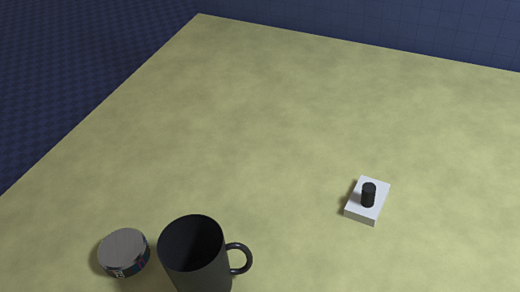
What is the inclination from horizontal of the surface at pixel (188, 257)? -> 87 degrees
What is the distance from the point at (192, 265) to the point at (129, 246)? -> 11.3 centimeters
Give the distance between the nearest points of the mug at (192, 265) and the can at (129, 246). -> 6.9 centimeters
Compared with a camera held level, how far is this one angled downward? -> 46 degrees
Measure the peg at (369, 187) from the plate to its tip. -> 4.4 centimeters
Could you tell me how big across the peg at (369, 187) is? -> 2.4 centimeters
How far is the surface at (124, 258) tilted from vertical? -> 90 degrees
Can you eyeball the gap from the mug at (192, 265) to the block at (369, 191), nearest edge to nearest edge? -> 19.7 centimeters
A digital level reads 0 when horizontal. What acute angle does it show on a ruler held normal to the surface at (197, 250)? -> 3 degrees
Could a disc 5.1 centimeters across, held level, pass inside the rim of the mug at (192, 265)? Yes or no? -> yes
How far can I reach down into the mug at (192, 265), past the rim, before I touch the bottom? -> 12.1 centimeters
